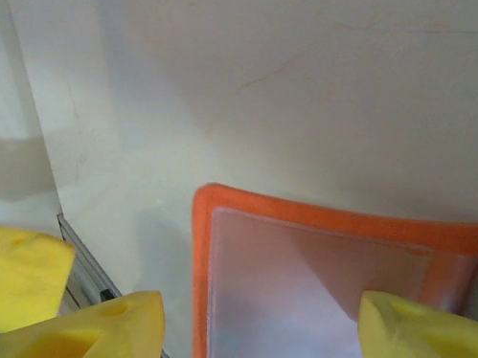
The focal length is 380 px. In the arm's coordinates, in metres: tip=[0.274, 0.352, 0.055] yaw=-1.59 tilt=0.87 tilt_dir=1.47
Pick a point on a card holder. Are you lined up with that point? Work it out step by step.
Card holder: pixel (335, 232)
Spot straight below the gripper: (344, 259)
Offset right in the picture ≈ -0.004 m
Offset up in the picture ≈ 0.007 m
Picture right, in the arm's axes = (cos(yaw), sin(yaw)) = (cos(-1.59), sin(-1.59)) = (-0.019, -1.000)
Picture up, in the arm's axes = (-sin(yaw), cos(yaw)) = (1.000, -0.019)
Move = offset right * picture right + offset up * picture up = -0.004 * (-0.019, -1.000) + 0.007 * (1.000, -0.019) = (0.007, 0.004) m
Target = tip + move = (0.274, 0.352) + (0.007, 0.004) = (0.281, 0.356) m
Length of the move = sqrt(0.007^2 + 0.004^2) = 0.008 m
Lined up (within 0.02 m)? 0.008 < 0.02, so yes
